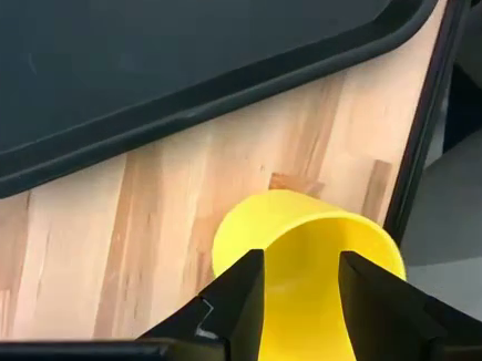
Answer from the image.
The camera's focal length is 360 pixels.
Q: Where's the tray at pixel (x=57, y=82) relative to the claw, left or right?
A) right
B) left
A: B
Q: you need to point at the tray - up or down in your camera picture?
A) down
B) up
A: B
Q: Along the approach vector, what's the offset from the TCP to the tray?
A) 7.6 cm
B) 11.2 cm
A: B
